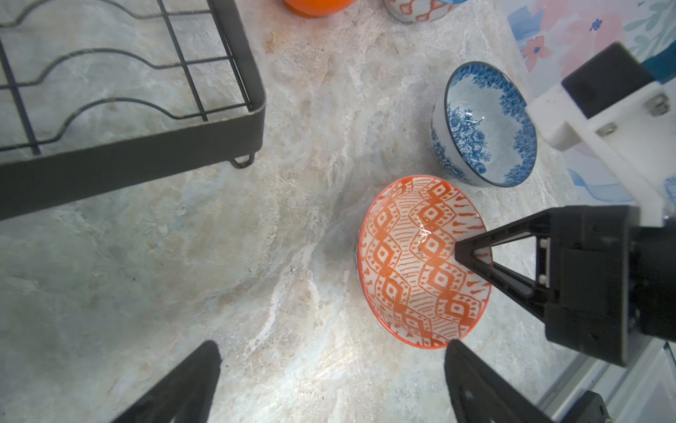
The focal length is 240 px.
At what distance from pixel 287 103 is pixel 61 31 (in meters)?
0.158

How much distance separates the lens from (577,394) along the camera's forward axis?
279 mm

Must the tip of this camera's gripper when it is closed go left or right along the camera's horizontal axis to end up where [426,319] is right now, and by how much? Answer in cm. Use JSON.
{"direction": "right", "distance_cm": 7.6}

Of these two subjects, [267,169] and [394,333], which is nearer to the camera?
[394,333]

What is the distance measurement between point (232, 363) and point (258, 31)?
262 mm

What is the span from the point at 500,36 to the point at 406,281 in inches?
14.79

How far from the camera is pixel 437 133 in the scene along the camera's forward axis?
0.217 metres

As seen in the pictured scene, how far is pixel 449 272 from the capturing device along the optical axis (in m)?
0.212

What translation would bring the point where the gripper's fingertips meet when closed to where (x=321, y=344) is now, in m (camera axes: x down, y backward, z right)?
(0.046, -0.099, -0.008)

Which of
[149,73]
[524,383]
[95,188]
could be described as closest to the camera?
[95,188]

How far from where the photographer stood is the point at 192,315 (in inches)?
6.54

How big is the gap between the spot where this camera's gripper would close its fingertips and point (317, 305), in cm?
10.4

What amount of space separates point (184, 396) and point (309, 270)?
0.130 m

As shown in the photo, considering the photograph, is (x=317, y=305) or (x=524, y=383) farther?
(x=524, y=383)

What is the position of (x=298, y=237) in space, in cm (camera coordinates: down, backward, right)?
(1.5, -20.0, -2.9)

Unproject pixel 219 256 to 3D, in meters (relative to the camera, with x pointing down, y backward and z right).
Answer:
(0.027, -0.177, -0.085)

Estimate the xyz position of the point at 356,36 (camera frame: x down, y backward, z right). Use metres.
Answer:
(-0.183, -0.255, 0.025)

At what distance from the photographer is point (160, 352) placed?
15.7cm

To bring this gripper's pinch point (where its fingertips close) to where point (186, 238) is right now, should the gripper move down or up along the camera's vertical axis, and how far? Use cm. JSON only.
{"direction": "up", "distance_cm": 3.7}

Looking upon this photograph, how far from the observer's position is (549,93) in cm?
14.3

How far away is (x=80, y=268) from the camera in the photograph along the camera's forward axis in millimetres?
150

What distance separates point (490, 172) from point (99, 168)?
319 mm

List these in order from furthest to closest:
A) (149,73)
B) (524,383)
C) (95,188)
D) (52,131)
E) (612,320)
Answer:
(524,383)
(149,73)
(52,131)
(95,188)
(612,320)

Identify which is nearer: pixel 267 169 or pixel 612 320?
pixel 612 320

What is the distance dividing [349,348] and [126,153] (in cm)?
19.5

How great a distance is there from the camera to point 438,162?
9.49 inches

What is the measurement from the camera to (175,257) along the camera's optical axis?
168 mm
